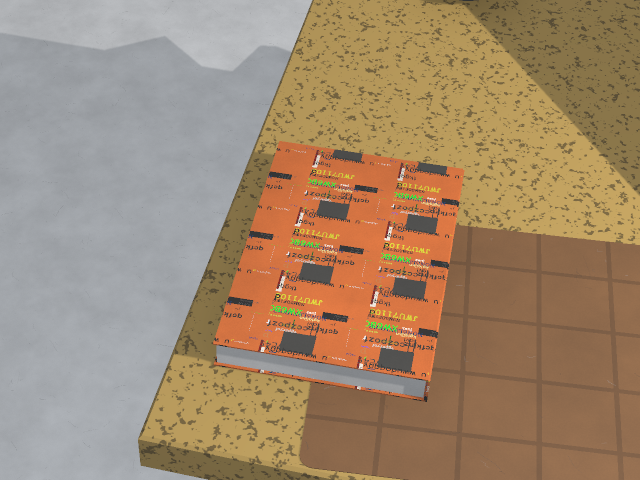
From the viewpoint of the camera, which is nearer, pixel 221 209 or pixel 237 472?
pixel 237 472

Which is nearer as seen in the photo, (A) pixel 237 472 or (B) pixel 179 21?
(A) pixel 237 472

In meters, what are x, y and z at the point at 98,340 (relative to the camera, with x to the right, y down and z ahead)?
(-0.281, 0.128, 1.611)

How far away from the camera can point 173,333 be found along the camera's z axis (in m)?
1.624

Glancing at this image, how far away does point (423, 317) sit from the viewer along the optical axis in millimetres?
759

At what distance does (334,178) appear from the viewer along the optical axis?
0.844 meters

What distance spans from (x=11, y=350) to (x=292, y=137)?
81.0 centimetres

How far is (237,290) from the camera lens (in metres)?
0.769

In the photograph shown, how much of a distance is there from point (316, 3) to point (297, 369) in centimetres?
38.6

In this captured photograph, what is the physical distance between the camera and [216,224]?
176.8 cm

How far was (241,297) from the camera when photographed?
76.5 cm

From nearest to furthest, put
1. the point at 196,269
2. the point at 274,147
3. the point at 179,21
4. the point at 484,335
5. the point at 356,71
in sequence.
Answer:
the point at 484,335 < the point at 274,147 < the point at 356,71 < the point at 196,269 < the point at 179,21

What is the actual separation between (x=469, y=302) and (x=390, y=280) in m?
0.055

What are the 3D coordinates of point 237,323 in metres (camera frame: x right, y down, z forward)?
(-0.049, 0.049, 0.750)

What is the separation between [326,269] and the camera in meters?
0.785

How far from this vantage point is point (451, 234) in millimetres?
811

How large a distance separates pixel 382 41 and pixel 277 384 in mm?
351

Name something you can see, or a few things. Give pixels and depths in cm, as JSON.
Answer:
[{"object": "book", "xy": [344, 272], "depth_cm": 78.3}]
